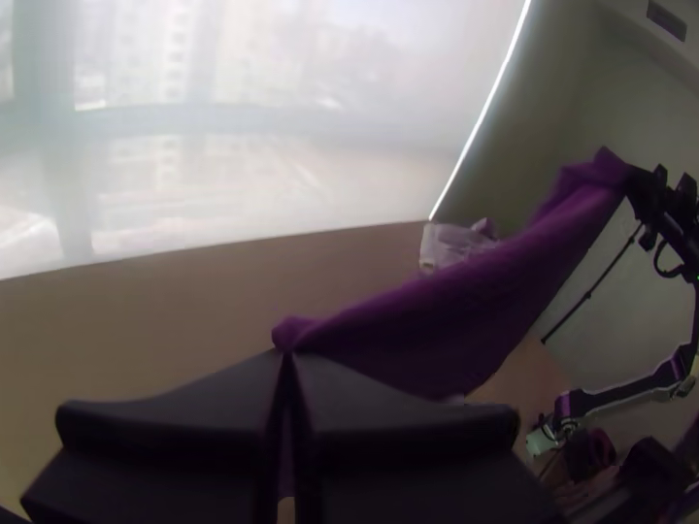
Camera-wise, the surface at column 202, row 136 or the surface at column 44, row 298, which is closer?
The surface at column 44, row 298.
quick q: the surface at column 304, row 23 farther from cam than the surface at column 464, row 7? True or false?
False.
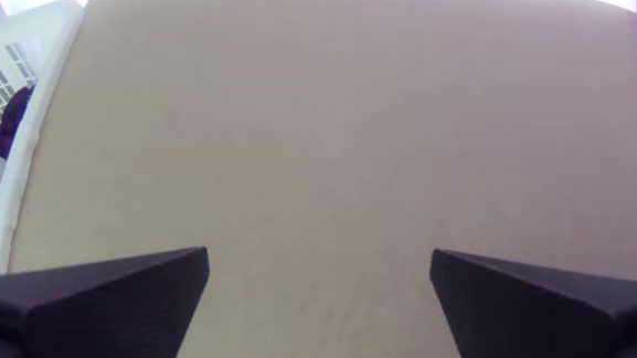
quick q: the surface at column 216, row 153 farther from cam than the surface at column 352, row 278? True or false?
True.
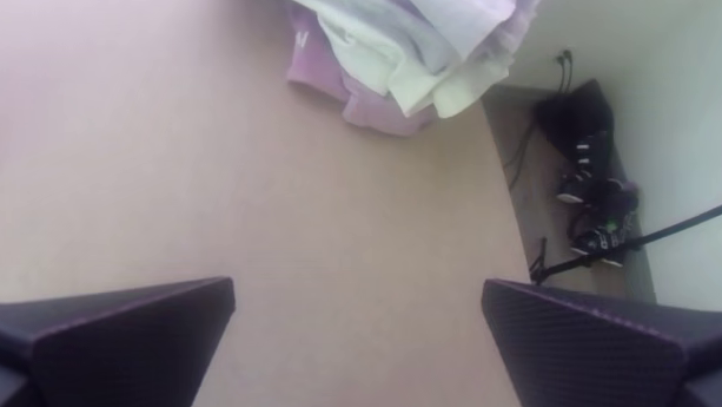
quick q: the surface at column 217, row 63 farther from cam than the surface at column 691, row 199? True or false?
False.
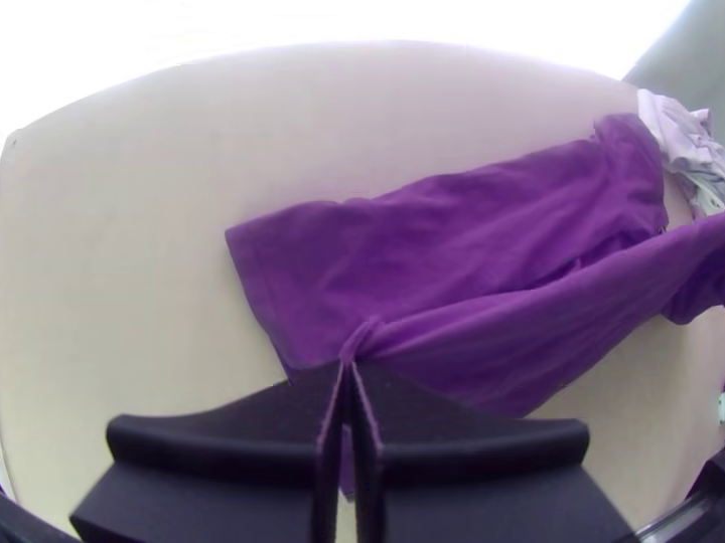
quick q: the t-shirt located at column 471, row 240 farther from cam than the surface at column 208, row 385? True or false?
True.
